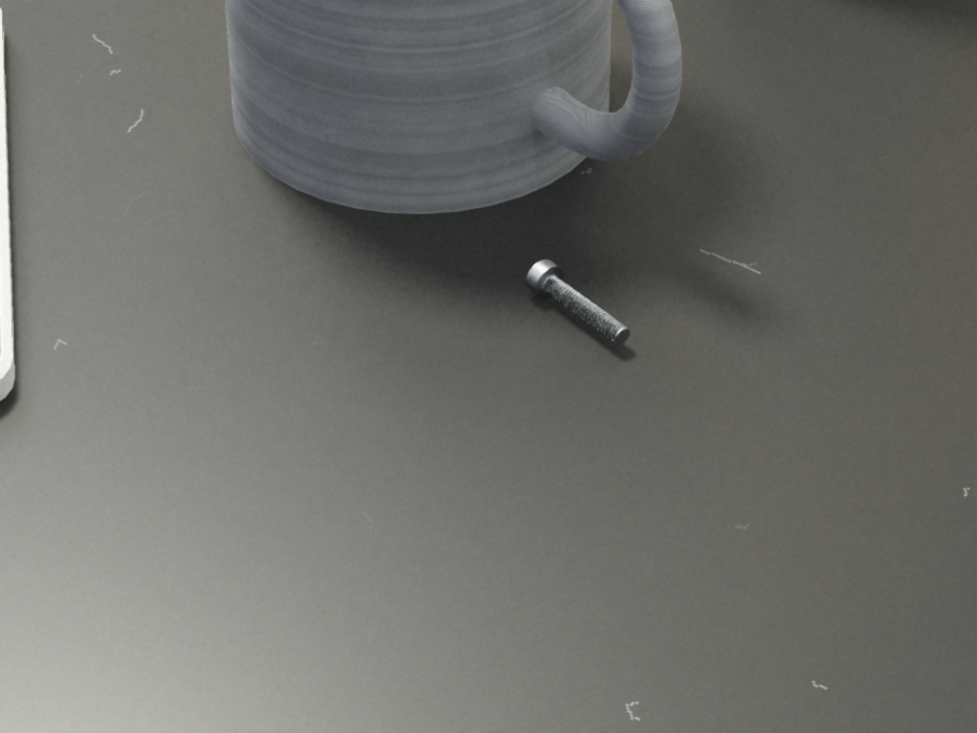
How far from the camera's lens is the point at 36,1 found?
69.6cm

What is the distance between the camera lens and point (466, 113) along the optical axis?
0.614 meters

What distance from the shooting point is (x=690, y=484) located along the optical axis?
55.9 centimetres

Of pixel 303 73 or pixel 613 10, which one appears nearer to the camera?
pixel 303 73

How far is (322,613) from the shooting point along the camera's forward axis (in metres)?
0.532

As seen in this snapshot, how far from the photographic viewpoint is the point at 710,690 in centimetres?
51.6

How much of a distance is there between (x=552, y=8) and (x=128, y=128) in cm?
10.6

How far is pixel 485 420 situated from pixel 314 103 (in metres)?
0.087

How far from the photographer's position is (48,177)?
64.0cm

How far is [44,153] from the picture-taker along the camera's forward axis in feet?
2.122

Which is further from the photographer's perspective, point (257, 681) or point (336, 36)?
point (336, 36)

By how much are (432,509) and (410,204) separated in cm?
9.6

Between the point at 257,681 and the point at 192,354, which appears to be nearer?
the point at 257,681

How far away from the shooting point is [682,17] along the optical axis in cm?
69.0

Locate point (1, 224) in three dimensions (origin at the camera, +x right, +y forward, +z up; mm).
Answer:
(-102, 613, 30)

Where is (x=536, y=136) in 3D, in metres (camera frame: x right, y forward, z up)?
(0.010, 0.626, 0.049)

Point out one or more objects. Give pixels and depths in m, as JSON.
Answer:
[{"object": "bolt", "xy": [553, 285], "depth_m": 0.600}]

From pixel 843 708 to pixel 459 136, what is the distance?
0.541 feet
